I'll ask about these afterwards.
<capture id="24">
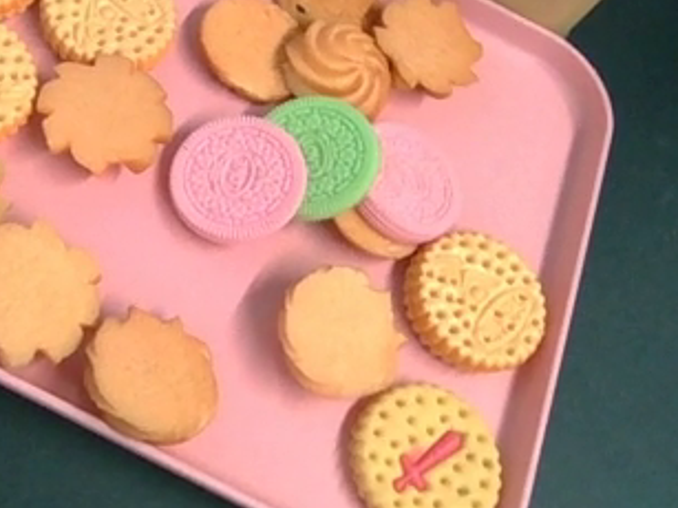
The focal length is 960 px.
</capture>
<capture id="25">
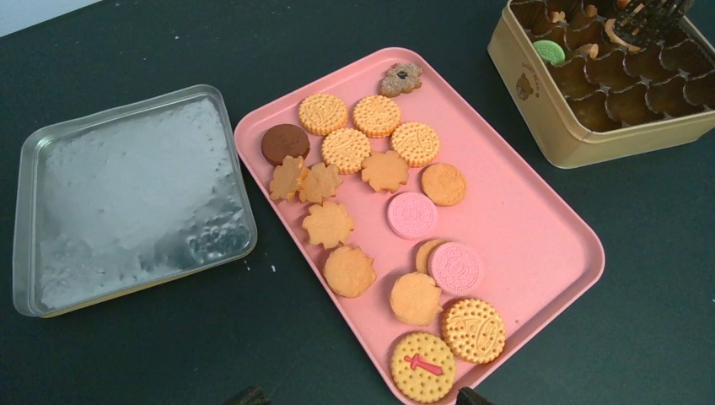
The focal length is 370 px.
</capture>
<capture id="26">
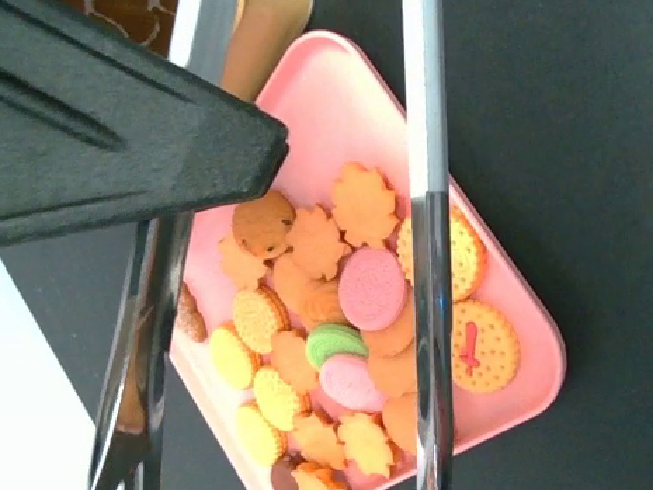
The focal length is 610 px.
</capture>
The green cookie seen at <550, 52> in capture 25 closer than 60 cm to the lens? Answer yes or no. yes
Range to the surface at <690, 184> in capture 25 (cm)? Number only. 35.5
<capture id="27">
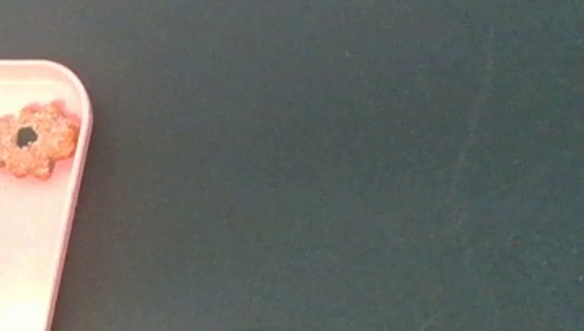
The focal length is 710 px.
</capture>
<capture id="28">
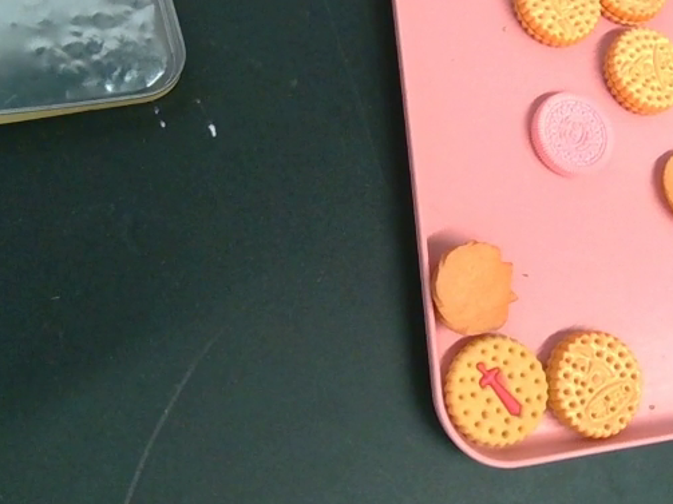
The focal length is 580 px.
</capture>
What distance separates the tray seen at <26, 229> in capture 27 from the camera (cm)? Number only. 32.2
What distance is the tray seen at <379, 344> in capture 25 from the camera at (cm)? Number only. 28.0
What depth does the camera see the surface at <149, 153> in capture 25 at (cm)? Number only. 34.1
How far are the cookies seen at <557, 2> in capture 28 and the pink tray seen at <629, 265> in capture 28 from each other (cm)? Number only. 14.0
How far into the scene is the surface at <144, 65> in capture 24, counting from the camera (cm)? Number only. 31.6
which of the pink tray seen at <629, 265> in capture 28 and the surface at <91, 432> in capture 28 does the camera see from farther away pink tray seen at <629, 265> in capture 28
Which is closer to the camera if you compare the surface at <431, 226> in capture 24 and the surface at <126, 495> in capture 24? surface at <126, 495> in capture 24
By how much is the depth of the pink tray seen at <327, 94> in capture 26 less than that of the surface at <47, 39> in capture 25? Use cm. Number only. 8.5
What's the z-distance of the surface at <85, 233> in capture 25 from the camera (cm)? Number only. 30.9
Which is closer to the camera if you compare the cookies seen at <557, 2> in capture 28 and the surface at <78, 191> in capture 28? surface at <78, 191> in capture 28
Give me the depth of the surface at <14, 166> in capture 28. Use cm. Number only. 24.5
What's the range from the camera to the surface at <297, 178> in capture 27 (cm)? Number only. 31.4
